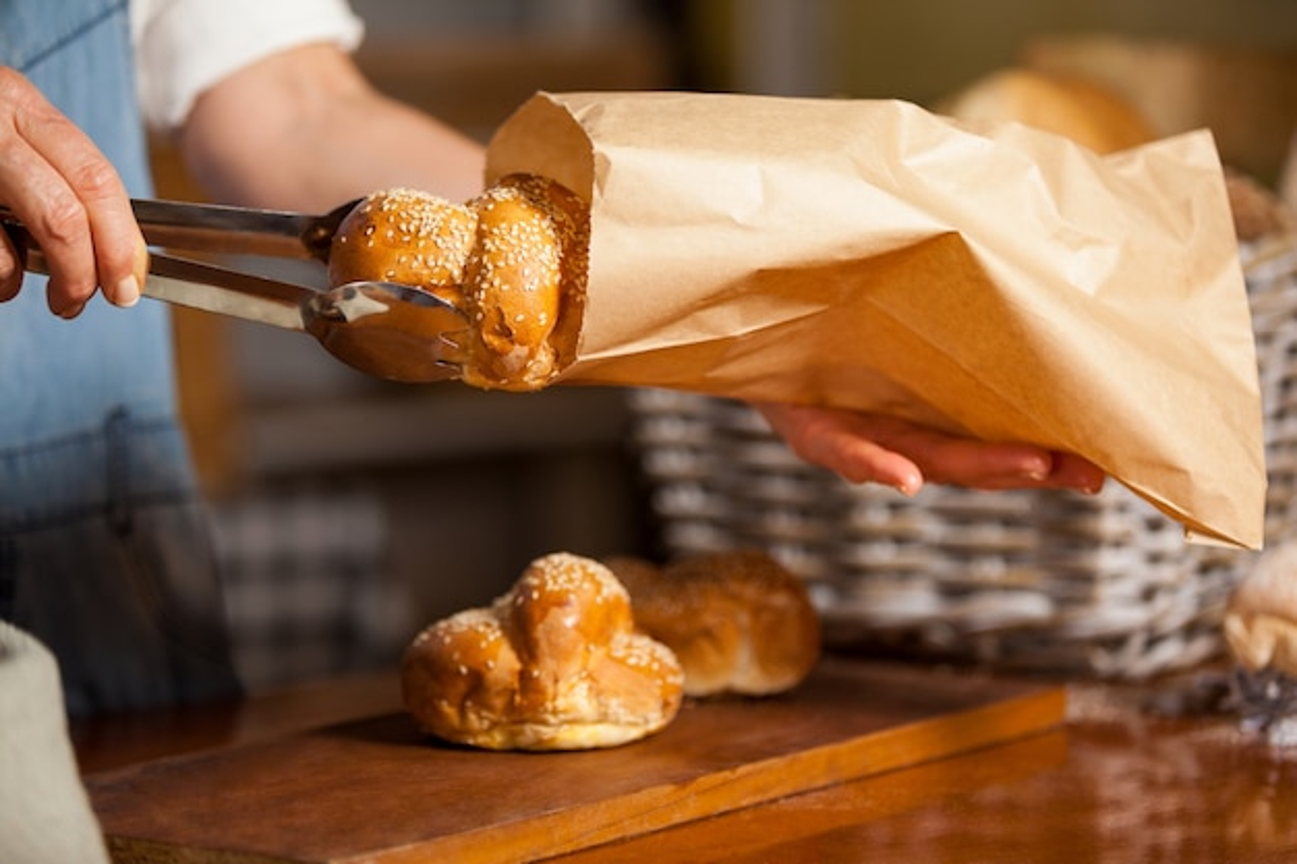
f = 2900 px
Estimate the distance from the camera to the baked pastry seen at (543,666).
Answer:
1157 mm.
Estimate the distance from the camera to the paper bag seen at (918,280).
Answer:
1115 mm.
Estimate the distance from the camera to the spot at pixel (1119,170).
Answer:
1177 mm.
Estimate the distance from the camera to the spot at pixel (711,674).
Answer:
1245 mm.
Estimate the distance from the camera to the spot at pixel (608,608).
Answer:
1187 mm.
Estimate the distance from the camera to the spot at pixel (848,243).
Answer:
1096 mm.
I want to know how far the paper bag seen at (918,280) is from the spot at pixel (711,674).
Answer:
221 mm.
